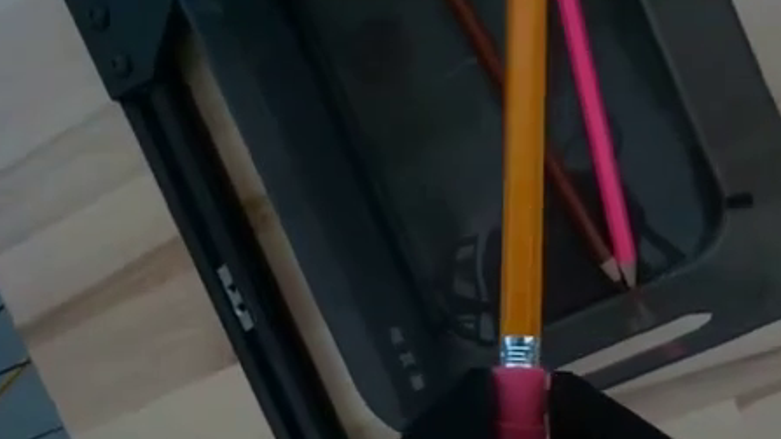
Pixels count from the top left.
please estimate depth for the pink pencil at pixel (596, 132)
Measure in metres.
0.210 m
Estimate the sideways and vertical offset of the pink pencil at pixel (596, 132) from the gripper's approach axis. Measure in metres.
right by 0.034 m, up by 0.044 m
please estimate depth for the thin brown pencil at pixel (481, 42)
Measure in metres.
0.215 m
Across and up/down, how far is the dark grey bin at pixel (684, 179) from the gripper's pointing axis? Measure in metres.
right by 0.067 m, up by 0.027 m
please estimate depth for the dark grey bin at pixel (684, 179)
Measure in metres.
0.210 m
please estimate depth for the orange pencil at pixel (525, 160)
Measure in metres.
0.103 m
